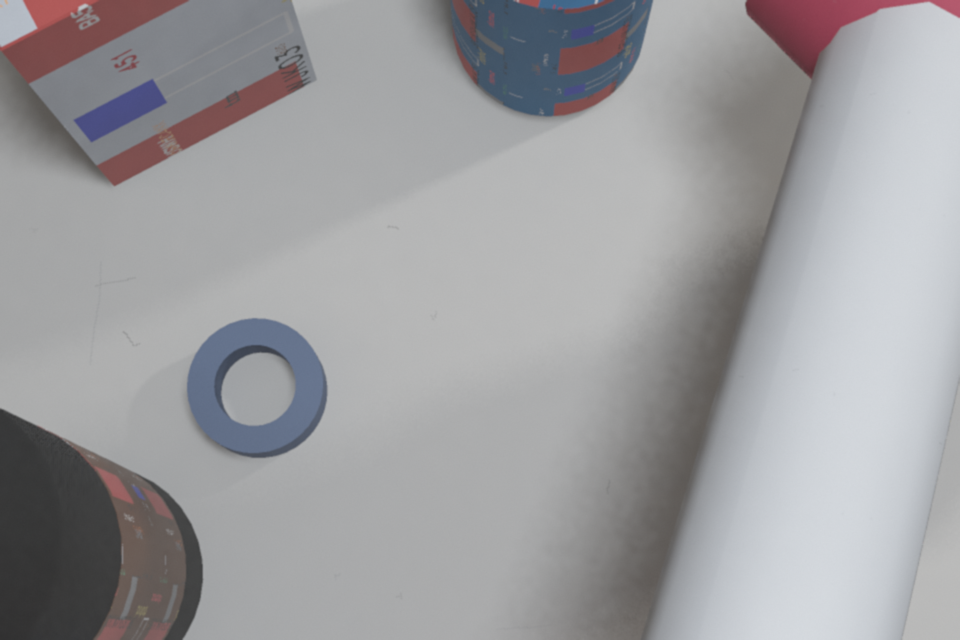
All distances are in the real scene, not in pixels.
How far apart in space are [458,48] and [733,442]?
0.337 m

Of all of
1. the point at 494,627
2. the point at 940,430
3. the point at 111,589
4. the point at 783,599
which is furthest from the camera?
the point at 494,627

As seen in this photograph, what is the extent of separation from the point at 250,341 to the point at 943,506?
0.924 ft

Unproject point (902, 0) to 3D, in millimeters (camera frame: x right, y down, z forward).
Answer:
(116, -88, 490)

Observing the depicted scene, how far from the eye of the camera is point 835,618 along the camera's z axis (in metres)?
0.393

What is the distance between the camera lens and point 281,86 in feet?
2.380

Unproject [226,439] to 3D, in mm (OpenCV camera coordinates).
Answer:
(-99, 47, 695)

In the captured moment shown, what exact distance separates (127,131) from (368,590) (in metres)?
0.202

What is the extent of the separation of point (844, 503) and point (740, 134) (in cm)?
35.0

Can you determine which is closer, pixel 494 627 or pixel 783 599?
pixel 783 599

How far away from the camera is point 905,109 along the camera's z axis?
468mm

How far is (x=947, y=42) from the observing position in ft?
1.578

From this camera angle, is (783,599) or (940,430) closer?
(783,599)

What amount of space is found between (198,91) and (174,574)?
18.4cm

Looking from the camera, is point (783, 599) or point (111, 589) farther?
point (111, 589)

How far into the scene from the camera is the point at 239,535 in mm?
707

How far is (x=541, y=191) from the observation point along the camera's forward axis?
2.400 ft

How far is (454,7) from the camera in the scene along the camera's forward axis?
0.681 m

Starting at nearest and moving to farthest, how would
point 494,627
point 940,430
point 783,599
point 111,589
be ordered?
point 783,599 → point 940,430 → point 111,589 → point 494,627

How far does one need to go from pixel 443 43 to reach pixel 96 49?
0.602 ft

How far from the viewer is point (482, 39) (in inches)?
26.35

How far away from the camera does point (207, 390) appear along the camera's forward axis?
699 millimetres

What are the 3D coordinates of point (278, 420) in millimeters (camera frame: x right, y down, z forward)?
(-79, 39, 696)
